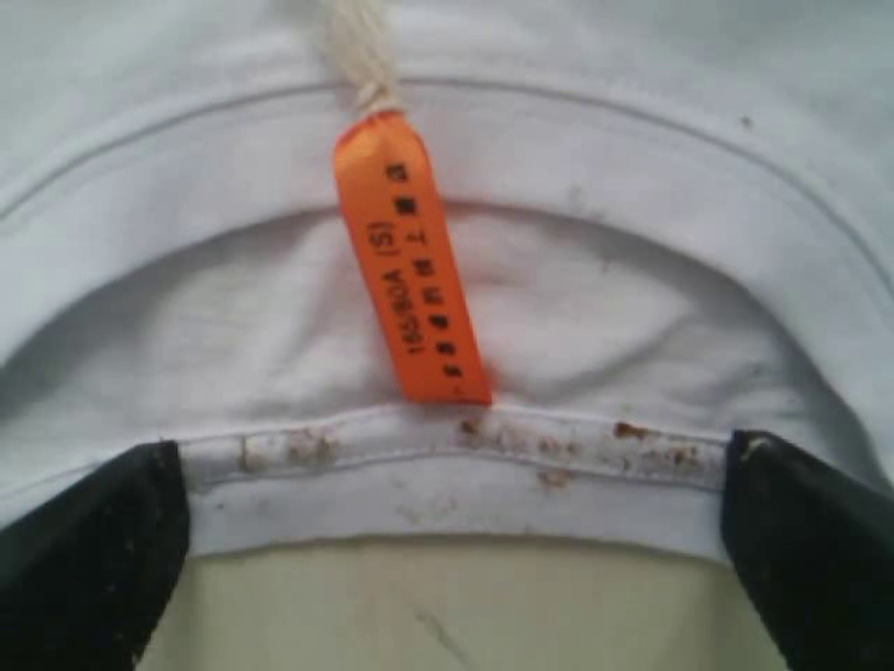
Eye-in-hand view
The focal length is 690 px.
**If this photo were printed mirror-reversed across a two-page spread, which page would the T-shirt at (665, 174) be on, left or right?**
left

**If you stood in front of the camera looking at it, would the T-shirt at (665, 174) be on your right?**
no

